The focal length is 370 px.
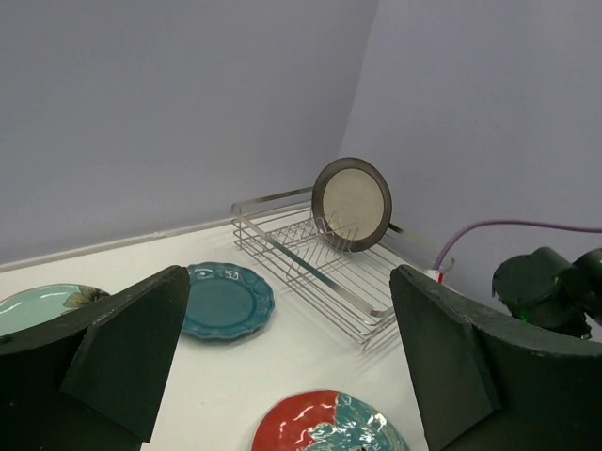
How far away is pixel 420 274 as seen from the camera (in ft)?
0.416

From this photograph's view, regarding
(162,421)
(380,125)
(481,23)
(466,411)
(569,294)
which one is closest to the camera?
(466,411)

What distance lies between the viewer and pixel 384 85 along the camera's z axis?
956mm

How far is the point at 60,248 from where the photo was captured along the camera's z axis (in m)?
0.708

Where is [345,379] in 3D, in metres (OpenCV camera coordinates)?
(0.066, 0.235, 0.579)

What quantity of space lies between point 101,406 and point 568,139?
84.2 centimetres

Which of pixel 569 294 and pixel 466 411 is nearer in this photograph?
pixel 466 411

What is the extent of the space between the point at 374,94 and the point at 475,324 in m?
0.988

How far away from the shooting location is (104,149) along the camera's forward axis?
2.201 ft

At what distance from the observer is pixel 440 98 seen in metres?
0.852

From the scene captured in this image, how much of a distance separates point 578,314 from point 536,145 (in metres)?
0.480

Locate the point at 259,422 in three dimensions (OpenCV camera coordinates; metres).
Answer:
(-0.059, 0.256, 0.488)

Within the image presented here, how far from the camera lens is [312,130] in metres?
0.996

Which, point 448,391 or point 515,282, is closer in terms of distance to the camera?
point 448,391

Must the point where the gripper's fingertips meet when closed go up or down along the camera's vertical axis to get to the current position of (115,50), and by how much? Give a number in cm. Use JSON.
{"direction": "up", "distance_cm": 31.5}

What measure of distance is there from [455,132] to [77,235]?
0.839m

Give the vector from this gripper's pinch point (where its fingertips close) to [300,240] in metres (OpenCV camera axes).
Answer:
(-0.002, 0.007, 0.770)

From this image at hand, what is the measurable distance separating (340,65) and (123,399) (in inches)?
38.44

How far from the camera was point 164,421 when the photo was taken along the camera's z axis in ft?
1.518

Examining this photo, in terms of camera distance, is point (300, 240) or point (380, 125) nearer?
point (300, 240)

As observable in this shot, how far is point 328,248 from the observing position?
911mm

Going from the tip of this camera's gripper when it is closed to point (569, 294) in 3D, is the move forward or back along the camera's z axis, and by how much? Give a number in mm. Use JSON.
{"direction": "forward", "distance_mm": 204}

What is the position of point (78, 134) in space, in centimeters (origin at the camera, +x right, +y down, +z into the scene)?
(-39.0, -16.6, 63.1)

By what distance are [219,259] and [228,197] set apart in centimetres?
20.3

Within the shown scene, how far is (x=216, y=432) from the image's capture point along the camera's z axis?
46.4 centimetres

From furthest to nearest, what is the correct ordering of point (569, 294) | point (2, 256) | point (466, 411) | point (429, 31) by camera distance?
1. point (429, 31)
2. point (2, 256)
3. point (569, 294)
4. point (466, 411)

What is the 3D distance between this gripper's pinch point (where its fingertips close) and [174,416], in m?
0.423
